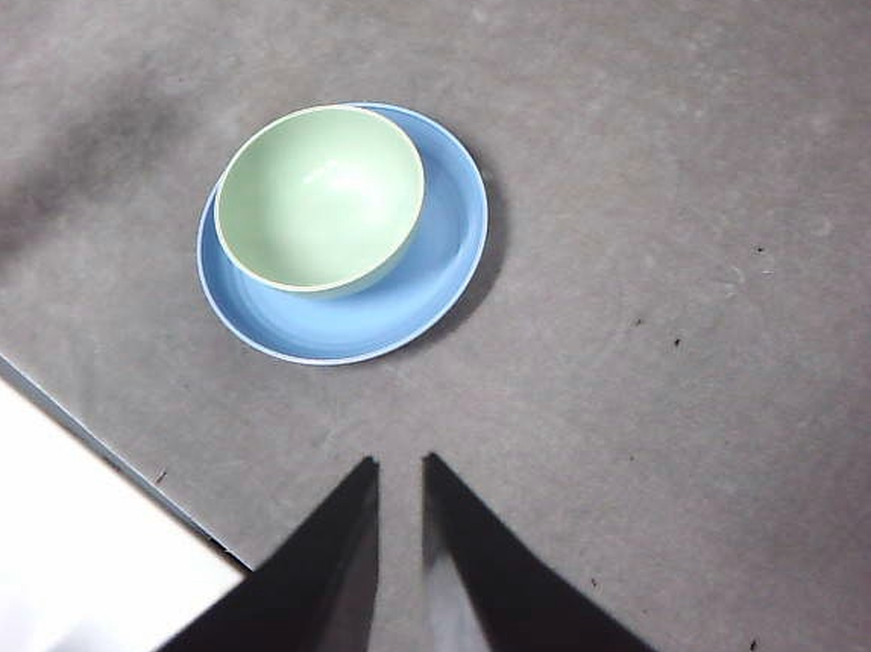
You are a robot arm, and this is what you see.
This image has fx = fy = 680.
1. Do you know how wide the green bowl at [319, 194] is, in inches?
5.4 inches
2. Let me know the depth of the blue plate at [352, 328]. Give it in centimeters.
45.1 centimeters
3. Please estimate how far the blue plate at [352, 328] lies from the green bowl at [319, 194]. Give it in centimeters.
10.5 centimeters
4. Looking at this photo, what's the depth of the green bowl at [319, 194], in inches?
19.2 inches
